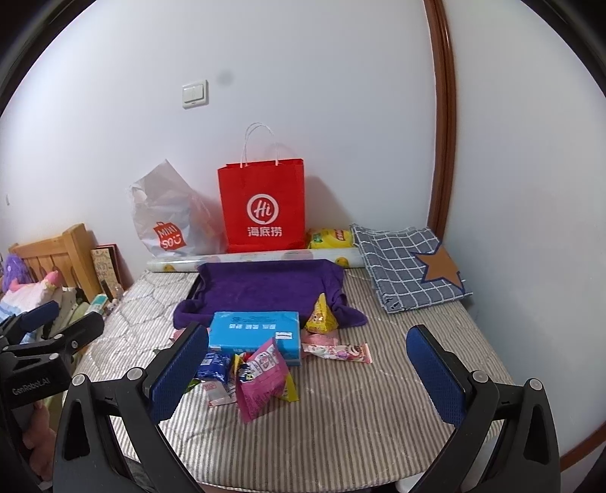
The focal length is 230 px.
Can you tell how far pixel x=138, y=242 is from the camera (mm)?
approx. 748 mm
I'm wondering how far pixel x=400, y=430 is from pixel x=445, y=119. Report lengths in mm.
approx. 821 mm
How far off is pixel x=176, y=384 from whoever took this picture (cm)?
approx. 7.1 cm
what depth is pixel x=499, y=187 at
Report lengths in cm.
approx. 42.1 cm
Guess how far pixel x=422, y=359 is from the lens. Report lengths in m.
approx. 0.089 m
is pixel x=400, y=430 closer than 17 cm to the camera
no
